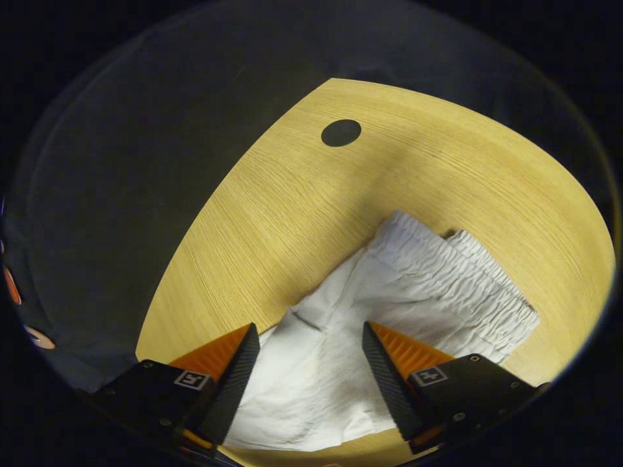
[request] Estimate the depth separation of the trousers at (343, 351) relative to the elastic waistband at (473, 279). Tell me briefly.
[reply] Looks like 29 millimeters.
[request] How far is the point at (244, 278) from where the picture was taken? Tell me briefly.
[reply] 252 millimeters.
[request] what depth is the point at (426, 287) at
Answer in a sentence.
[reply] It's 136 millimeters away.
